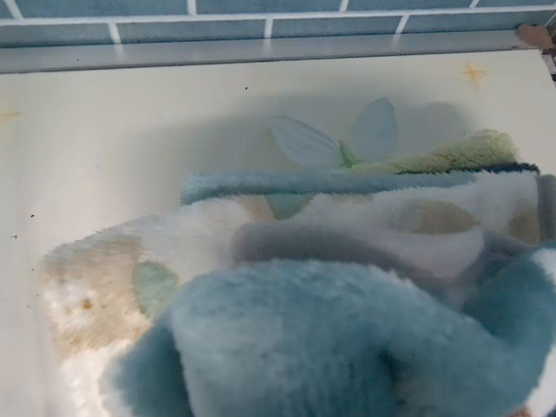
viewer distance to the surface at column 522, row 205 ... 22.4 centimeters.
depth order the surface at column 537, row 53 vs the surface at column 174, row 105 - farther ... The surface at column 537, row 53.
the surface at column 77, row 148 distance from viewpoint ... 33.5 centimeters.
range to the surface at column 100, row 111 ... 34.8 centimeters.
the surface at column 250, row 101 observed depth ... 36.7 centimeters.
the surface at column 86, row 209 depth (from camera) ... 32.0 centimeters.
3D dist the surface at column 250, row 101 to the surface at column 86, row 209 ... 14.2 centimeters.
